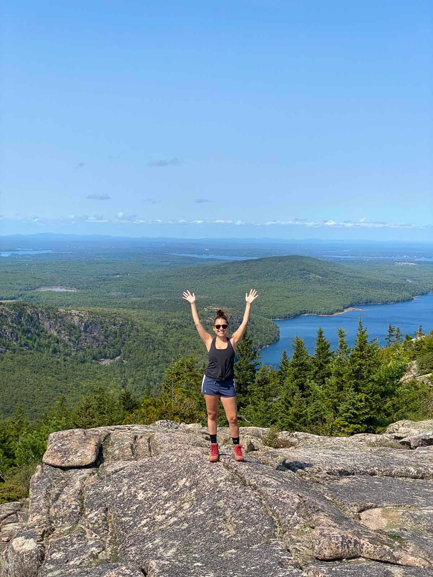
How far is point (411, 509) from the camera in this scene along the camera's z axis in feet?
27.9

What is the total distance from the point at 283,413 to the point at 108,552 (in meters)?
28.6

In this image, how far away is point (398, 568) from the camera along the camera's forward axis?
632 centimetres

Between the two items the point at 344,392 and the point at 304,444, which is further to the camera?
the point at 344,392

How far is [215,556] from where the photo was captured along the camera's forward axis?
683cm

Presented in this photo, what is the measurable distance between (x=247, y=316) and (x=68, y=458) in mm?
5977

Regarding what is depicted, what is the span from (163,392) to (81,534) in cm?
4926

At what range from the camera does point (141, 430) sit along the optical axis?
1315 centimetres

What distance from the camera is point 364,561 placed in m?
6.49

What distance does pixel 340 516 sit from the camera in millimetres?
7785

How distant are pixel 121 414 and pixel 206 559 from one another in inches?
1658

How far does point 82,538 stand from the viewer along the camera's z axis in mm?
7852

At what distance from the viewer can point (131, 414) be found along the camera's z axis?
4219cm

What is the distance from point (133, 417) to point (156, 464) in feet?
87.5

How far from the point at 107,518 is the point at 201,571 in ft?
9.40

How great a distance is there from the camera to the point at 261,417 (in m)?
36.7

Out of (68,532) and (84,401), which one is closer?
(68,532)

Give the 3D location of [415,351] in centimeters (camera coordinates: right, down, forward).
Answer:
(2663, 841, 5438)

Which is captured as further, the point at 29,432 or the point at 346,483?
the point at 29,432

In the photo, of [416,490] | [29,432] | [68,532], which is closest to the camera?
[68,532]

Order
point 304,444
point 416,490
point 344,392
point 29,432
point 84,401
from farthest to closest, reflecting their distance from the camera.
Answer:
point 84,401
point 29,432
point 344,392
point 304,444
point 416,490

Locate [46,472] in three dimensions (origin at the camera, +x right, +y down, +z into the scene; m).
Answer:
(-4.35, 4.69, 10.38)

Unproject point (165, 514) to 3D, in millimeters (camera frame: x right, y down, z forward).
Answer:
(-1021, 4552, 8195)
